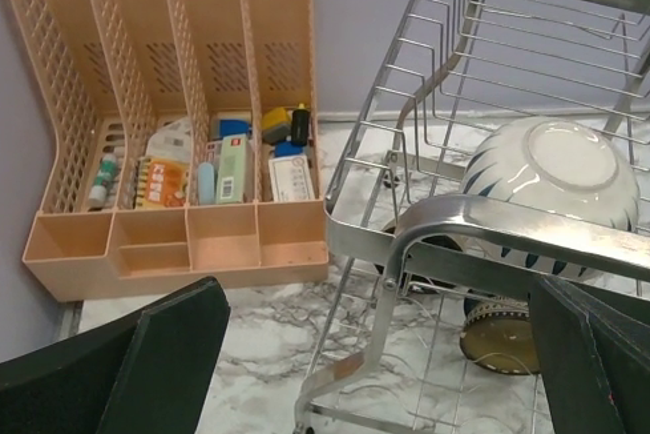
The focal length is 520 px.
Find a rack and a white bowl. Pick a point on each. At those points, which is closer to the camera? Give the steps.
Rack: at (145, 35), depth ≈ 70.0 cm
White bowl: at (549, 164), depth ≈ 29.0 cm
Comparison: 29.0 < 70.0
Answer: white bowl
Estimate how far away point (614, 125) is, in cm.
62.1
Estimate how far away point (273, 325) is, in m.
0.63
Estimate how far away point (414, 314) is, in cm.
66.1
